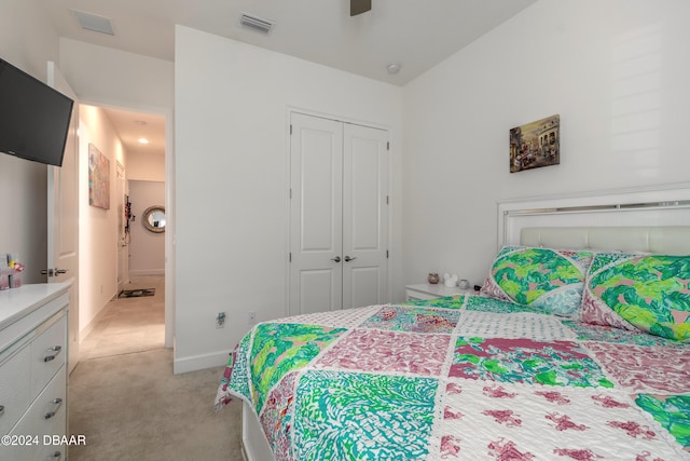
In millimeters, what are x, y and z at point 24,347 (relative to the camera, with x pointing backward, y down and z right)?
(-1190, 431, -1188)

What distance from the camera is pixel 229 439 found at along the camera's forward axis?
6.06 feet

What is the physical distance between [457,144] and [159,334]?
3877 mm

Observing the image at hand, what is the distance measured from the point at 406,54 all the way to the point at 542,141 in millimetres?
1598

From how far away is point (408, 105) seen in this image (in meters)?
3.77

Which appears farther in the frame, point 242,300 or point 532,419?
point 242,300

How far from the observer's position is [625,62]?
1.91m

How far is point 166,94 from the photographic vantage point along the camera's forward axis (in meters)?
3.32

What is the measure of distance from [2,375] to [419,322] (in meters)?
1.60

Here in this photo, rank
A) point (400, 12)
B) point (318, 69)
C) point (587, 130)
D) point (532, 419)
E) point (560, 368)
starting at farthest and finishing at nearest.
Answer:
1. point (318, 69)
2. point (400, 12)
3. point (587, 130)
4. point (560, 368)
5. point (532, 419)

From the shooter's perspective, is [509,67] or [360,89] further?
[360,89]

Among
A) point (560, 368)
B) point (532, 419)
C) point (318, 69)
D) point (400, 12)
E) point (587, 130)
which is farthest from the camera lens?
point (318, 69)

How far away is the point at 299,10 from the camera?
8.36ft

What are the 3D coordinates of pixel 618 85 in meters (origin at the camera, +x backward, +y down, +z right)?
(-1.94, -0.87, 1.65)

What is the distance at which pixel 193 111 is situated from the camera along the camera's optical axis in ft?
9.12

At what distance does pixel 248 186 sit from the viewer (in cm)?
302

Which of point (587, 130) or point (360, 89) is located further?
point (360, 89)

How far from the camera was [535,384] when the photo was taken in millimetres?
958

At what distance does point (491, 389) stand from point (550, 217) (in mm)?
1796

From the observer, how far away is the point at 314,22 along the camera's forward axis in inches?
106

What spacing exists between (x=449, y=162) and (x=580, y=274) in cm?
171

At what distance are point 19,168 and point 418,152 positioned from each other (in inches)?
132

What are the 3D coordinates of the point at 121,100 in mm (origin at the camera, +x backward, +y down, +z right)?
(-3121, -1257, -2173)
